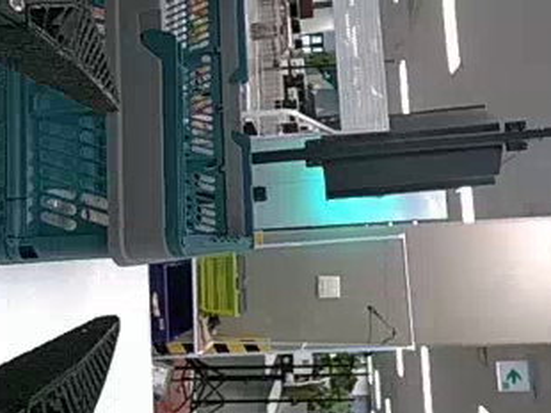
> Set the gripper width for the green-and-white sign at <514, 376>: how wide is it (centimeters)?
Around 25.7 cm across.
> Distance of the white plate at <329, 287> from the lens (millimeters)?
Around 2260 mm.
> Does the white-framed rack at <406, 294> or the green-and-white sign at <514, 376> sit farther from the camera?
The green-and-white sign, I'd say.
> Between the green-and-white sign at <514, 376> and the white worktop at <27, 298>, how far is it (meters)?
The distance is about 3.470 m.
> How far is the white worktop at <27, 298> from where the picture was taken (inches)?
Its depth is about 17.8 in.
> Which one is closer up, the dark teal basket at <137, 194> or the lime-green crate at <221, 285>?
The closer one is the dark teal basket.
